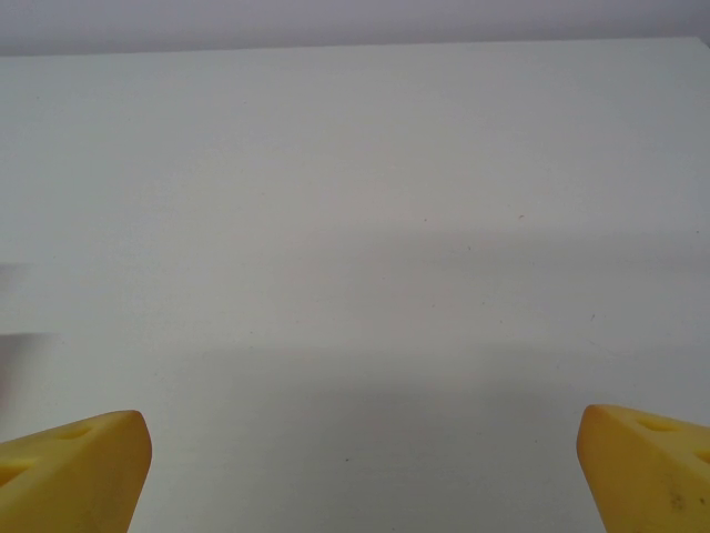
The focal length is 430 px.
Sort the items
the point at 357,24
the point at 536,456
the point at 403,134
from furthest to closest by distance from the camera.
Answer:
the point at 357,24 > the point at 403,134 > the point at 536,456

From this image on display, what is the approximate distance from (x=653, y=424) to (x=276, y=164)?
232 mm

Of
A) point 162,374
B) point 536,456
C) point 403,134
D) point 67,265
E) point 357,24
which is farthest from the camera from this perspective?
point 357,24

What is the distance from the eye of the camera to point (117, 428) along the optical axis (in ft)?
0.275

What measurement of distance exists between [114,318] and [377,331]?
119mm

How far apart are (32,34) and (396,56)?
351mm

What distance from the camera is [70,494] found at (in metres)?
0.071

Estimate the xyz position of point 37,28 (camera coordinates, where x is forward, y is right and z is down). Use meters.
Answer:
(0.407, -0.304, -0.225)

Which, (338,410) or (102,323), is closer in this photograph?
(338,410)

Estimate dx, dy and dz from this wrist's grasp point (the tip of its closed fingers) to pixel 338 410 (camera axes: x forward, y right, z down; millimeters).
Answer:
(70, -8, 19)

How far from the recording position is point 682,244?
0.212 m

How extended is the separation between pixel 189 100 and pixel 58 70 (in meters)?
0.139

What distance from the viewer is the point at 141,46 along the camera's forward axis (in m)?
0.419

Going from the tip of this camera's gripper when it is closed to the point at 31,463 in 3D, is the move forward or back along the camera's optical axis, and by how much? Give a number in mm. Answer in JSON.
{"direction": "back", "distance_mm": 24}

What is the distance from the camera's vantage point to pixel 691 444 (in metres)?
0.072

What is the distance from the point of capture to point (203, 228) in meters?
0.231

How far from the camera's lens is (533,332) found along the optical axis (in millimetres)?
183

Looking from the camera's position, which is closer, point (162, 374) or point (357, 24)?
point (162, 374)

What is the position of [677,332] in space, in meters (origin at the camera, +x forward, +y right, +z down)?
(0.181, 0.135, 0.028)

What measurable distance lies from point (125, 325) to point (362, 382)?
0.109 meters

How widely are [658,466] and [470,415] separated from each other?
0.093 metres

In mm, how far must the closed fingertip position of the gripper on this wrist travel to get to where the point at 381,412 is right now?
72

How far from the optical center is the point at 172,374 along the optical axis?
0.576 ft

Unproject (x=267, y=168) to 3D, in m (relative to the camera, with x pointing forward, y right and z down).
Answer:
(0.263, -0.054, -0.059)

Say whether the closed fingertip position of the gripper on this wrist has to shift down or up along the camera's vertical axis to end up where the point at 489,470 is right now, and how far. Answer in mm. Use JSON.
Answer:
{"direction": "down", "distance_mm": 35}

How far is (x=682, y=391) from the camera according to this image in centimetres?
16.4

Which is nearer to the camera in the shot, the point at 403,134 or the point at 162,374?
the point at 162,374
